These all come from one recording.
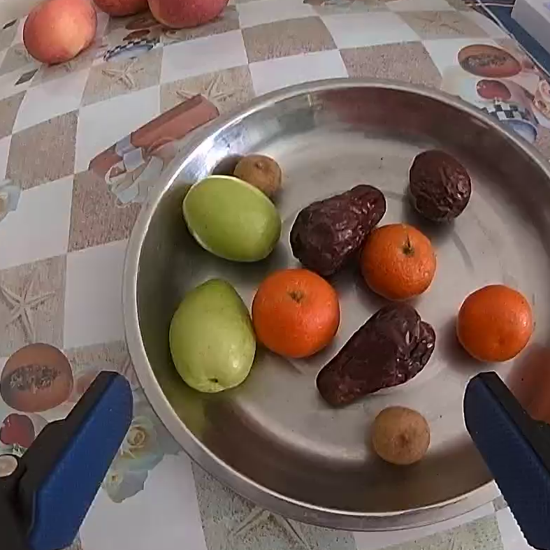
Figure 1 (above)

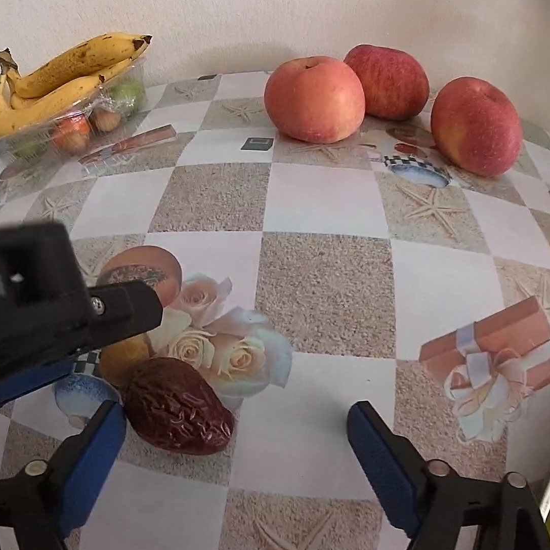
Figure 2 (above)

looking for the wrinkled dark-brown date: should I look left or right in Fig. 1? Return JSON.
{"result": "right"}

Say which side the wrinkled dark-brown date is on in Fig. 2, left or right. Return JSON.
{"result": "left"}

